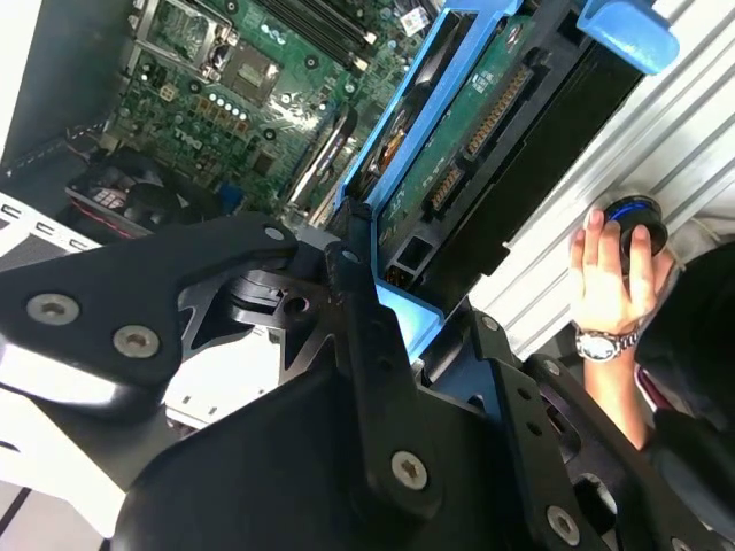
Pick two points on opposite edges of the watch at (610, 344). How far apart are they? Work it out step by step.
Actual size ≈ 6.2 cm
Endpoints: (577, 345), (633, 344)
Size in pixels = √((633 − 577)² + (345 − 344)²) = 56 px
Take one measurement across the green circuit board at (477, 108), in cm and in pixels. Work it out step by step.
Actual size ≈ 6.1 cm
Endpoints: (399, 231), (532, 23)
Size in pixels = √((532 − 399)² + (231 − 23)²) = 247 px
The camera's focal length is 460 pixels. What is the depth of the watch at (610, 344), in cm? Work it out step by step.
Distance from the camera = focal length × actual size ÷ size in pixels = 460 × 6.2 ÷ 56 = 50.9 cm
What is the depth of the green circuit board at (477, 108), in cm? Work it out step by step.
Distance from the camera = focal length × actual size ÷ size in pixels = 460 × 6.1 ÷ 247 = 11.4 cm
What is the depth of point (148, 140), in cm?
42.0
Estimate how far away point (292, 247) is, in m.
0.109
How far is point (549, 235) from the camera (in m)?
0.496
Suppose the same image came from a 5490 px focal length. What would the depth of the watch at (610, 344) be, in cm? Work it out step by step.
Distance from the camera = focal length × actual size ÷ size in pixels = 5490 × 6.2 ÷ 56 = 607.8 cm
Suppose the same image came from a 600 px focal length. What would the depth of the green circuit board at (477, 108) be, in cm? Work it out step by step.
Distance from the camera = focal length × actual size ÷ size in pixels = 600 × 6.1 ÷ 247 = 14.8 cm
